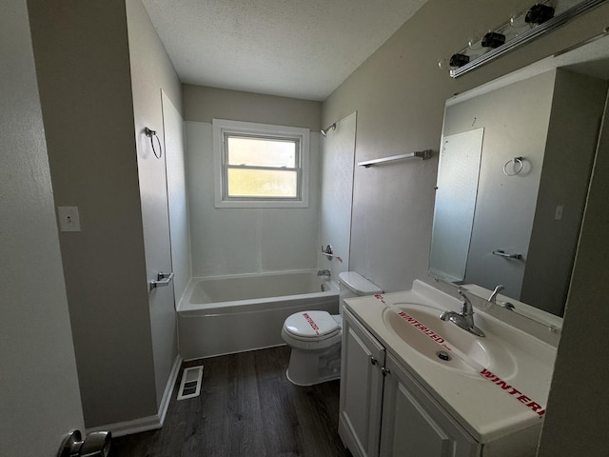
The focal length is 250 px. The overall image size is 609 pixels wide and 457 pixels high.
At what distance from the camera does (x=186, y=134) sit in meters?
2.67

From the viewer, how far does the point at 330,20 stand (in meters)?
1.59

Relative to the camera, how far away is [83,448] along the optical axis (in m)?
0.50

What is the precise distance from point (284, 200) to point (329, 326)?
1.68 m

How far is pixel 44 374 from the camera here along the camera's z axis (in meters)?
0.45

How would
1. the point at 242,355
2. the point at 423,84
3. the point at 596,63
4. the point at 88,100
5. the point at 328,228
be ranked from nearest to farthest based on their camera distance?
the point at 596,63, the point at 88,100, the point at 423,84, the point at 242,355, the point at 328,228

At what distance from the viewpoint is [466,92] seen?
1.22 metres

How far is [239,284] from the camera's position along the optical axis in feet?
9.98

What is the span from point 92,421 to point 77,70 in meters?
1.93

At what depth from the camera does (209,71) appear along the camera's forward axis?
7.62 feet

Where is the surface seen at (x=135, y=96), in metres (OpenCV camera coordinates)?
(-0.90, -0.70, 1.34)

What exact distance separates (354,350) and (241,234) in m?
2.08

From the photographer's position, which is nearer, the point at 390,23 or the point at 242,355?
the point at 390,23

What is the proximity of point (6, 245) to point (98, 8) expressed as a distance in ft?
4.79

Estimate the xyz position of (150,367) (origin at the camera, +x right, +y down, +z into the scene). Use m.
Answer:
(-0.94, 0.85, 1.54)

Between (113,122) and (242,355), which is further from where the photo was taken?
(242,355)

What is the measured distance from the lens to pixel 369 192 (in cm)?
204

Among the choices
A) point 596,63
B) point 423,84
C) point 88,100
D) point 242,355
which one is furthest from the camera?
point 242,355

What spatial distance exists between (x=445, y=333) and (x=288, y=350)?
5.04ft

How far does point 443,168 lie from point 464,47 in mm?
568

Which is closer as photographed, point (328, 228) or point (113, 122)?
point (113, 122)

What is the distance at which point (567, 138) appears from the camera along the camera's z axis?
0.89m

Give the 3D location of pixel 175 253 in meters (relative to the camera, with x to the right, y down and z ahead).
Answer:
(-1.11, 0.22, 2.17)
